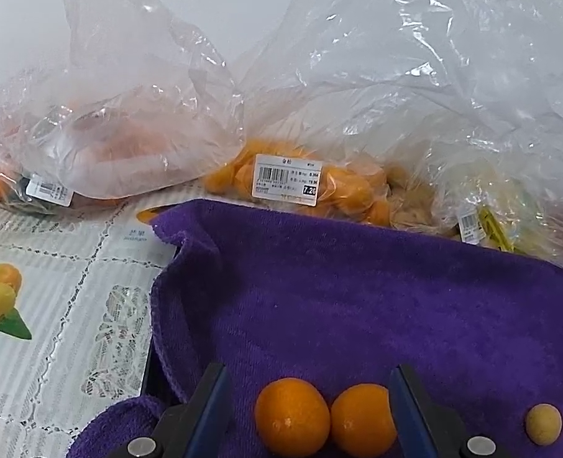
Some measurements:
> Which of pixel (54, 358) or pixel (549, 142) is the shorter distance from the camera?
Pixel (54, 358) is in front.
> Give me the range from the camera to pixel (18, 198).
Depth: 23.9 cm.
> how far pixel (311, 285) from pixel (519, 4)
approx 28.4 cm
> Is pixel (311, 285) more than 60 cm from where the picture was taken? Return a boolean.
false
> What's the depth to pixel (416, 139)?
I'd estimate 28.8 cm.
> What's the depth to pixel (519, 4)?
Approximately 22.8 cm.
